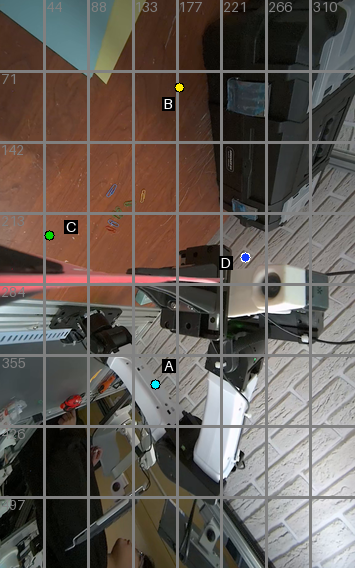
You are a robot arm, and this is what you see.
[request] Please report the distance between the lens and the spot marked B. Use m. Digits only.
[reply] 0.345
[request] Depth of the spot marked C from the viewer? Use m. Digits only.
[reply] 0.369
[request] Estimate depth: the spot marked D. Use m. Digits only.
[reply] 0.707
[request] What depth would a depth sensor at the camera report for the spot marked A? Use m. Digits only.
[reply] 0.461
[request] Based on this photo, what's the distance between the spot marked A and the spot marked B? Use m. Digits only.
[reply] 0.574
